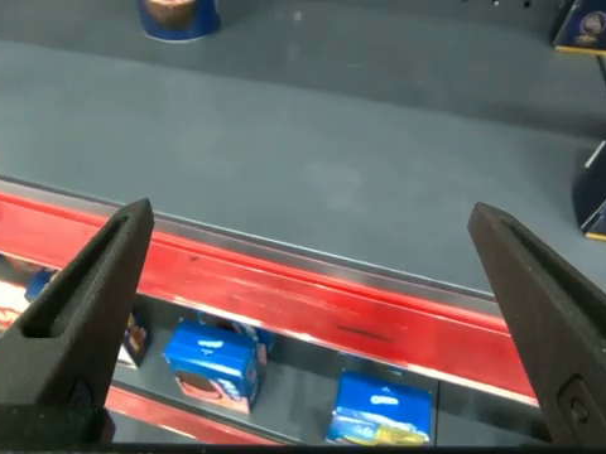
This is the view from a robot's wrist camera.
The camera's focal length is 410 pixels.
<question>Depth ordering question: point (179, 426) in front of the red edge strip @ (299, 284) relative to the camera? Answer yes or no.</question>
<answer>No</answer>
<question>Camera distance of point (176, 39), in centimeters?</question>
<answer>29.3 cm</answer>
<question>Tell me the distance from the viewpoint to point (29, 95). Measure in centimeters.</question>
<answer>25.2 cm</answer>
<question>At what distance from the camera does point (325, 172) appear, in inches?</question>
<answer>8.5 in</answer>
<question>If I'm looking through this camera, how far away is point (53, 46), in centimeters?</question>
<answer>28.6 cm</answer>
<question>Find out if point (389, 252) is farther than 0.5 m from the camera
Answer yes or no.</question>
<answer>No</answer>
